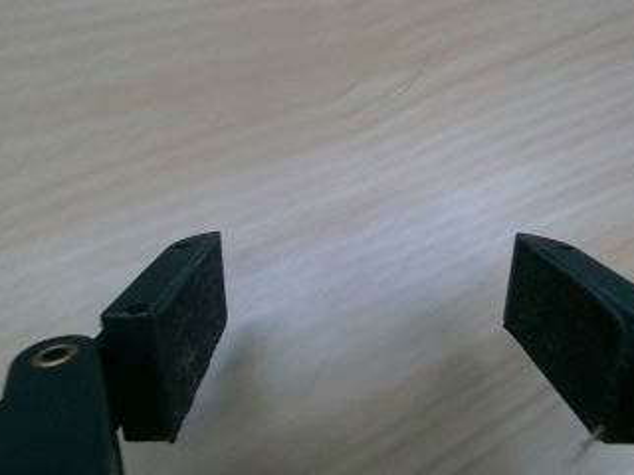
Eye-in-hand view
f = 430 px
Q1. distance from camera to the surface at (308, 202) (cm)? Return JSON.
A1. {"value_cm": 13.6}

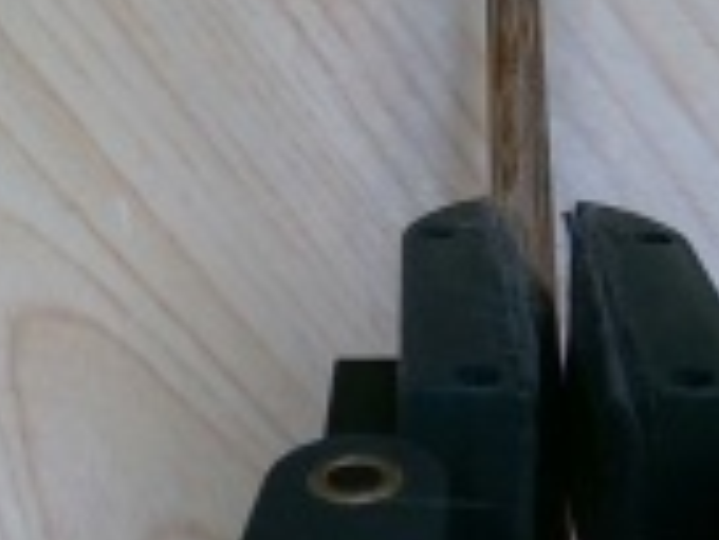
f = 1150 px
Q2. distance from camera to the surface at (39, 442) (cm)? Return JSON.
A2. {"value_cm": 12.9}

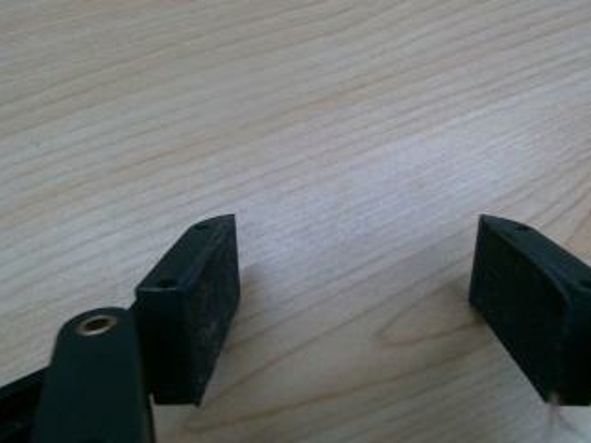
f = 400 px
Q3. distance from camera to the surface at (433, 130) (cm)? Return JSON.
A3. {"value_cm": 13.2}

